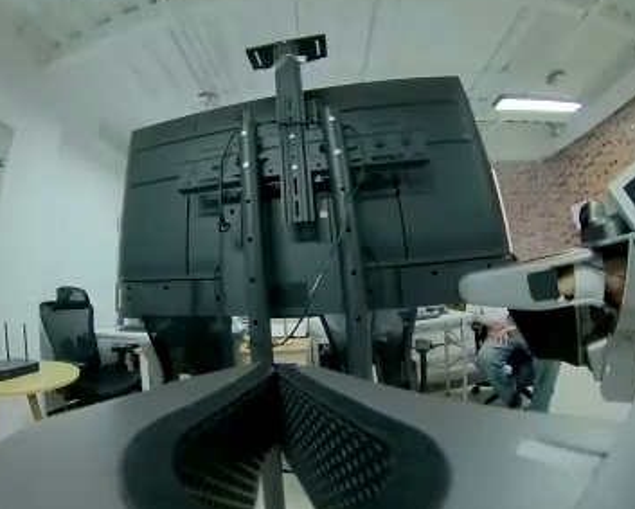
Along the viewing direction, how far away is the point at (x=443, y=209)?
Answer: That's 69.5 cm.
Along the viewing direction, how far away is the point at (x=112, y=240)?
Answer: That's 230.5 cm.
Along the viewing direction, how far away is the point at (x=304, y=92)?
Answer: That's 79.2 cm.
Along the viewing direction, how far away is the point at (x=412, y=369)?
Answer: That's 145.5 cm.
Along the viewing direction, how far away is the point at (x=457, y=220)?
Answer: That's 68.9 cm.
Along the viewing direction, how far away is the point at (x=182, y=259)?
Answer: That's 71.6 cm.
